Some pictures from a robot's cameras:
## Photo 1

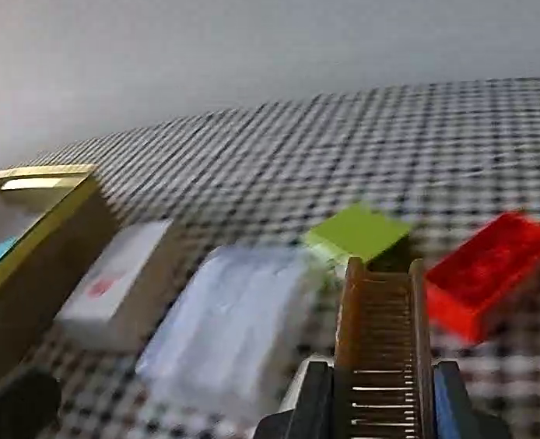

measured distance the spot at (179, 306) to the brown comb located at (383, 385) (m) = 0.122
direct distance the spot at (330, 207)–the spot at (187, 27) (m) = 0.302
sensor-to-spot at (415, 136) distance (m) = 0.337
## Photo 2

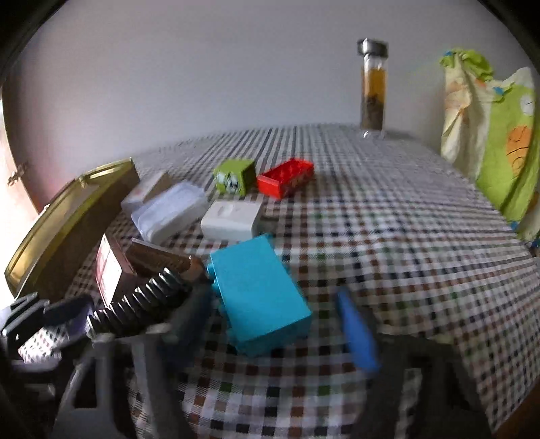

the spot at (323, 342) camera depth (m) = 0.107
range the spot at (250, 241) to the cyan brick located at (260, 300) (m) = 0.042
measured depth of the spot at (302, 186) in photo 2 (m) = 0.234
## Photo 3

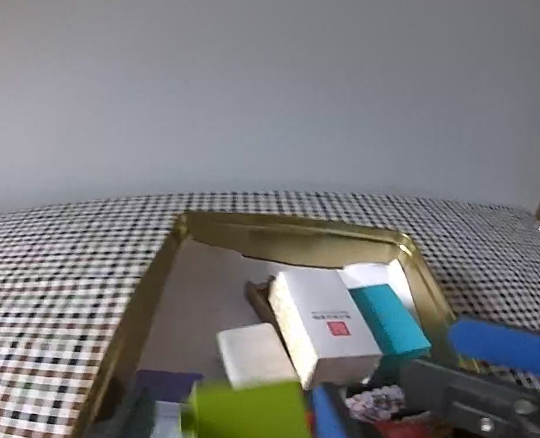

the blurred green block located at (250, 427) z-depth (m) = 0.102
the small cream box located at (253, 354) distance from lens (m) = 0.189
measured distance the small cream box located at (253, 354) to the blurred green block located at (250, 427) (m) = 0.088
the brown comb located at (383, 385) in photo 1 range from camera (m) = 0.108
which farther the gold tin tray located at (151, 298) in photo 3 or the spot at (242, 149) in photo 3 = spot at (242, 149) in photo 3
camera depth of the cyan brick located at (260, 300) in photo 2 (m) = 0.100
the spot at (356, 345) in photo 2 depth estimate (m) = 0.071
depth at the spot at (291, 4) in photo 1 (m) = 0.430
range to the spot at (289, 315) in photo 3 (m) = 0.203
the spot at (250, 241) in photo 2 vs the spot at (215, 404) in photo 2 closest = spot at (215, 404) in photo 2
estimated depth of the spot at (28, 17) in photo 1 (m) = 0.519
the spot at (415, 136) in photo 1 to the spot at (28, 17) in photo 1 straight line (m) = 0.503
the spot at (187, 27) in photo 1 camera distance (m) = 0.475
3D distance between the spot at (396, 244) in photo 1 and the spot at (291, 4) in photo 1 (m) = 0.323
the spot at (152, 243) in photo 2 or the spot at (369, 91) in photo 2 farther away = spot at (369, 91) in photo 2
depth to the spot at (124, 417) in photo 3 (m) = 0.084
